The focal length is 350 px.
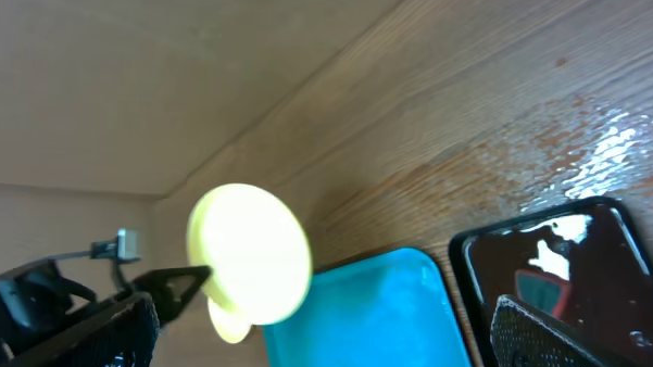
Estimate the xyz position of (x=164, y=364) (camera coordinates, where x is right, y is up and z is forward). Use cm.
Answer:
(-49.1, -54.8, 105.2)

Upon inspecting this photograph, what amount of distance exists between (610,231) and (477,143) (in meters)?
0.173

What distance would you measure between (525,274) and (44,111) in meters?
0.827

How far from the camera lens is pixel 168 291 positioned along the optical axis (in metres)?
0.445

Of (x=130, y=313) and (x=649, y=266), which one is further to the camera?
(x=649, y=266)

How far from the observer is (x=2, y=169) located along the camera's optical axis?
2.638 feet

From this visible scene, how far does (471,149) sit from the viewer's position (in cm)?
47.3

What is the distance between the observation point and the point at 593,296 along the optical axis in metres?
0.369

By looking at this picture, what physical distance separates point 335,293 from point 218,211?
0.847 feet

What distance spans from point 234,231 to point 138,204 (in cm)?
85.0

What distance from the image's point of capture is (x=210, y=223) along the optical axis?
1.634ft

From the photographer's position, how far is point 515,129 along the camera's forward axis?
43.7 centimetres

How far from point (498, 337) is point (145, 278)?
1.396ft

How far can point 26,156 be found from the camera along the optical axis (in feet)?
2.544

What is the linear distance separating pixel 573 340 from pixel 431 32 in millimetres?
534

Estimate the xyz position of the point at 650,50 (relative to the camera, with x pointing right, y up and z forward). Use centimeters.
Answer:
(32.7, 13.4, 35.7)

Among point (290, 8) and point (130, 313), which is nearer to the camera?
point (130, 313)

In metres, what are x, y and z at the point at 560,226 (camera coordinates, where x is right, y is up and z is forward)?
(0.263, -0.048, 0.395)

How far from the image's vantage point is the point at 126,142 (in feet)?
2.629

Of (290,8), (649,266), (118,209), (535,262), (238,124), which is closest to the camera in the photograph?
(649,266)

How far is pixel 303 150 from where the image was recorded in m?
0.698

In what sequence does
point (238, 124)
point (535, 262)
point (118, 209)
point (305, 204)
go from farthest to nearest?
1. point (118, 209)
2. point (238, 124)
3. point (305, 204)
4. point (535, 262)
